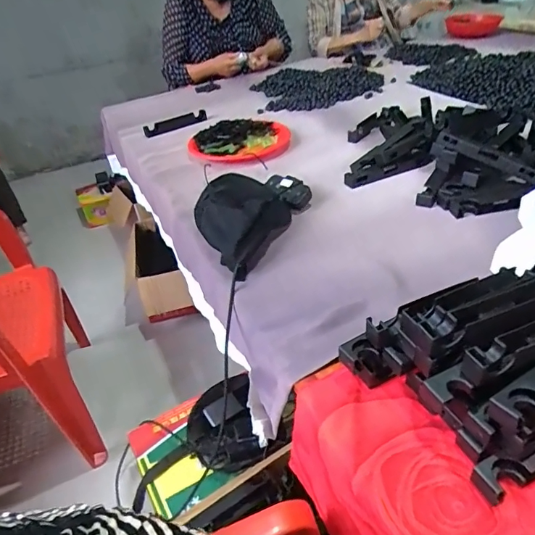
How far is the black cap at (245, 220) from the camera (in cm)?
79.0
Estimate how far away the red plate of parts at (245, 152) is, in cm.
112.1
